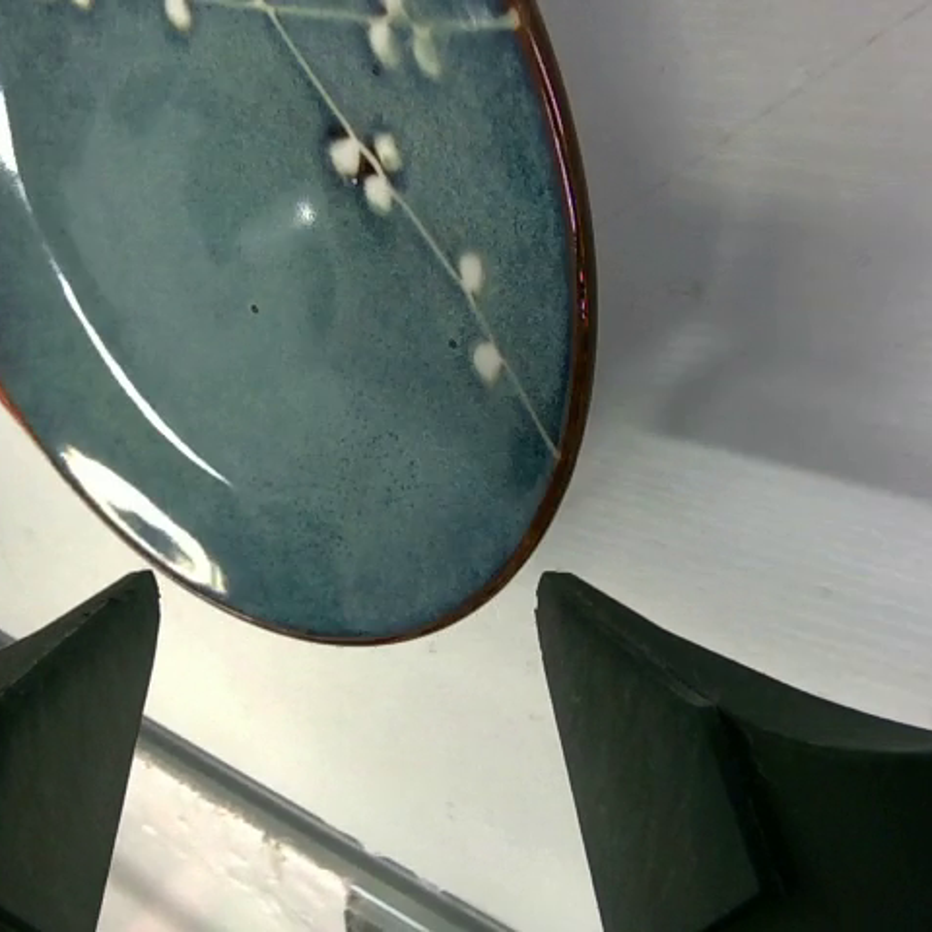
Input: How far is it, along the gripper's heading, from the fingertips to the dark teal plate seen at (259, 253)? A rough figure will do. Say it as you would aloud.
Output: seven centimetres
Input: Find the left/right offset of the dark teal plate seen at (259, 253) relative to the tips of the gripper. A rough figure will do. Say it as you would aloud.
Output: two centimetres left
